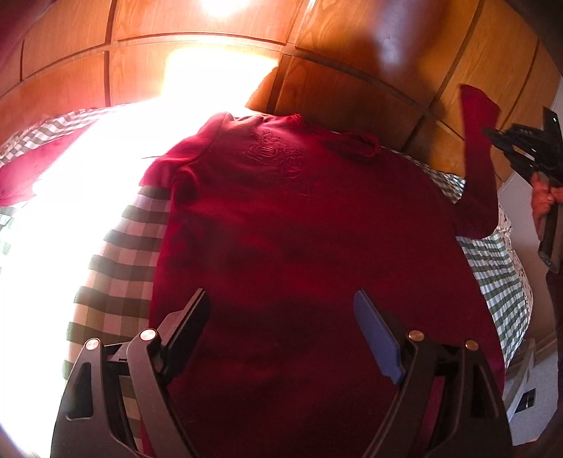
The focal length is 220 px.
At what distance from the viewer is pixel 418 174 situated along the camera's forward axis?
352 millimetres

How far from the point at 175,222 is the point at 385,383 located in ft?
0.733

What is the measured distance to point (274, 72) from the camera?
34.9cm

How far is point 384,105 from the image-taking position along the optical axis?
1.287 feet

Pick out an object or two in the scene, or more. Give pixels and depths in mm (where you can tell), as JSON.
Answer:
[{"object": "wooden panelled headboard", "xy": [351, 52]}, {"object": "lifted sleeve", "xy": [476, 147]}, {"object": "green-and-white checked bed cover", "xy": [120, 254], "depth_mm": 153}]

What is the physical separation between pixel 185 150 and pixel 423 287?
31.1cm

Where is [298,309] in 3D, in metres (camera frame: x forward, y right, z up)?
(0.154, 0.014, -0.057)

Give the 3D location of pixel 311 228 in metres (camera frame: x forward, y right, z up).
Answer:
(0.203, 0.030, 0.004)

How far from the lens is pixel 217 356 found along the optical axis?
12.1 centimetres

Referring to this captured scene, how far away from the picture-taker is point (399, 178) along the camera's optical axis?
31.3cm

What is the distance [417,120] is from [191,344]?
0.644 meters

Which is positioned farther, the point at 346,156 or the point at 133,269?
the point at 346,156

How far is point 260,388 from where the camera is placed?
112 millimetres

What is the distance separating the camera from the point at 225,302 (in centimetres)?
14.5

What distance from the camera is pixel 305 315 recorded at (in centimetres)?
15.2

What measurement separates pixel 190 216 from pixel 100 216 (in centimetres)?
10.7

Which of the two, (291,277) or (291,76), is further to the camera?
(291,76)

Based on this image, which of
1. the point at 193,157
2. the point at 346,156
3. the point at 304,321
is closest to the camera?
the point at 304,321
